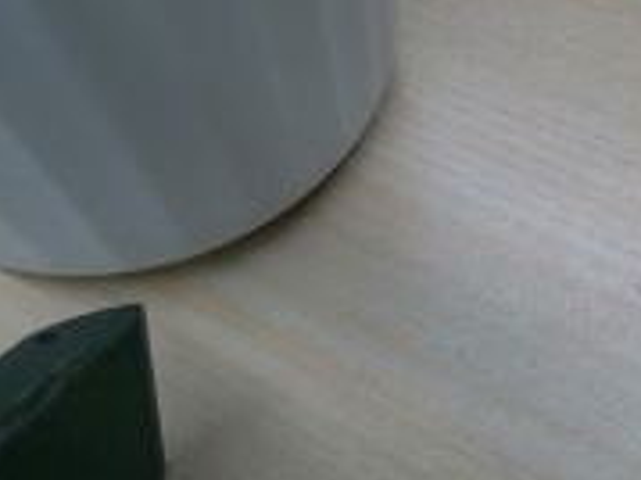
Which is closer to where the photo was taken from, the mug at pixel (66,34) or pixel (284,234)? The mug at pixel (66,34).
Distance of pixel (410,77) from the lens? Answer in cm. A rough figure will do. About 13 cm.
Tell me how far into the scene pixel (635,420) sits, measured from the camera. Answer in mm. About 94 mm.
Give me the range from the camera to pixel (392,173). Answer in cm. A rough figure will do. About 12 cm.
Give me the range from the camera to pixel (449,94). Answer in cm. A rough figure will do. About 13 cm.
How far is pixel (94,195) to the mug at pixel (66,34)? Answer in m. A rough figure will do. About 0.02 m.
